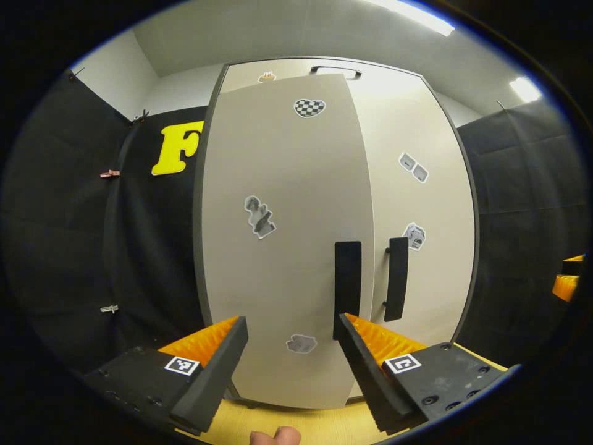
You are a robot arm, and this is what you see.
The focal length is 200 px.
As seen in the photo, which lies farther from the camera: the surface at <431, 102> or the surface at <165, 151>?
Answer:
the surface at <165, 151>
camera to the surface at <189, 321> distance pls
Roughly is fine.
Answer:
about 693 millimeters
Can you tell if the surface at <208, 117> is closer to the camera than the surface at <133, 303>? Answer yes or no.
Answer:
yes
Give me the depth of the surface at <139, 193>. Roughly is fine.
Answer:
about 686 millimeters
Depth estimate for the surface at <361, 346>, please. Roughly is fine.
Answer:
about 91 millimeters
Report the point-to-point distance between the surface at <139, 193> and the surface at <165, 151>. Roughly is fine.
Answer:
about 261 millimeters
